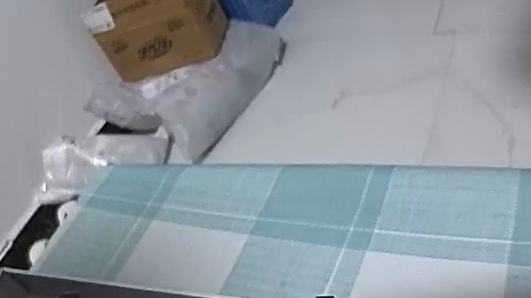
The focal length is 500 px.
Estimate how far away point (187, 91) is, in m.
1.052
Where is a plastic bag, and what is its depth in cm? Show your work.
Location: (70, 165)
Edge pixels: (42, 177), (150, 135)
Span in pixels = √((150 − 42)² + (177 − 135)²) = 116 px
Actual span ≈ 26.4 cm
Distance from the camera = focal length × actual span ÷ span in pixels = 500 × 26.4 ÷ 116 = 113.8 cm
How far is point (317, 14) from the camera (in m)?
1.281
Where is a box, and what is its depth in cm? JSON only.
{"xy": [159, 19], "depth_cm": 104.5}
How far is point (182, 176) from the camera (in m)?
0.338
